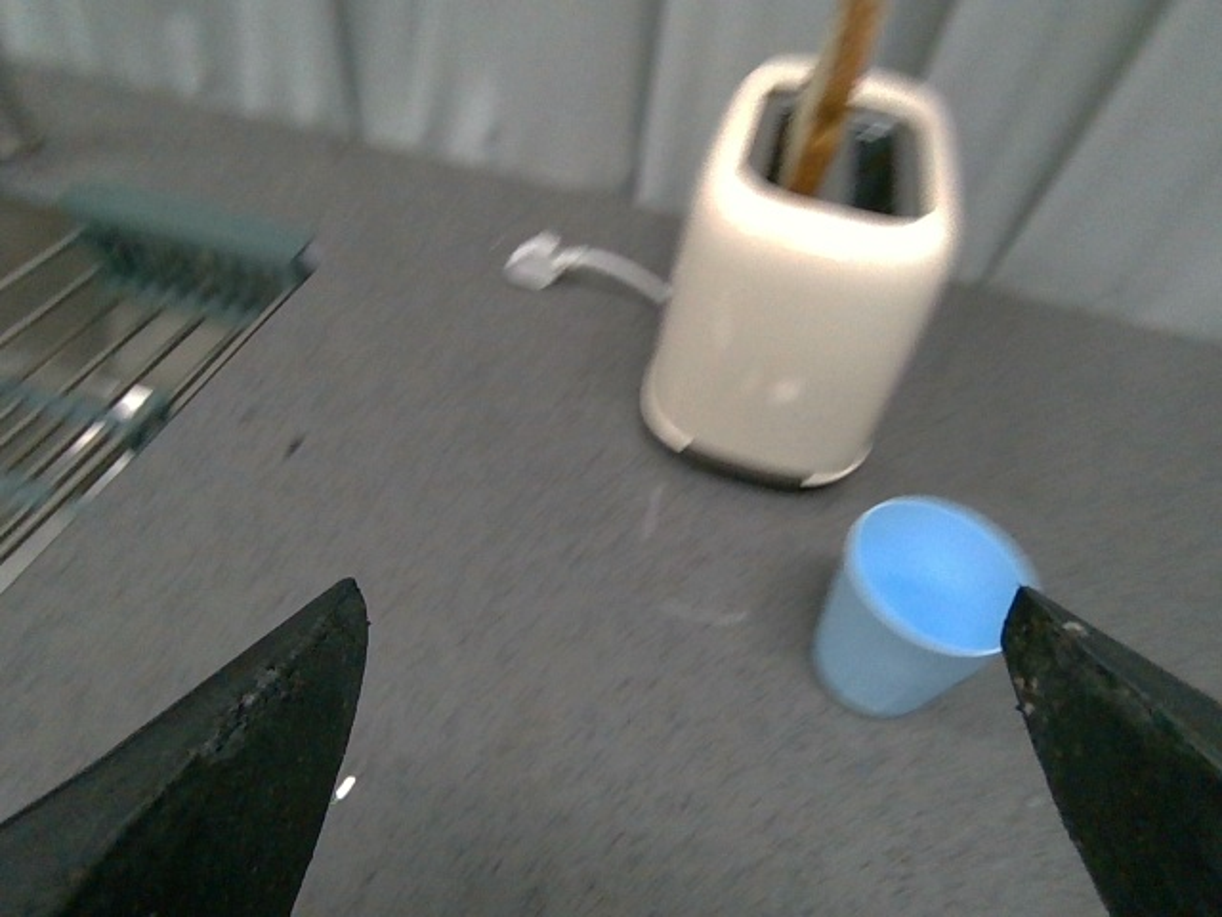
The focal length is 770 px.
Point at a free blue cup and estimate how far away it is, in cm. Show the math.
Location: (930, 574)
Endpoints: (858, 712), (968, 510)
Size in the image = sqrt((968 - 858)^2 + (712 - 510)^2) = 230 px
True size: about 10.5 cm
Distance = focal length * true size / size in the image = 770 * 10.5 / 230 = 35.2 cm
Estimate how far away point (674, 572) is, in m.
0.400
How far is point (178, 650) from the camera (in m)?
0.345
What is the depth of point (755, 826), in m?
0.319
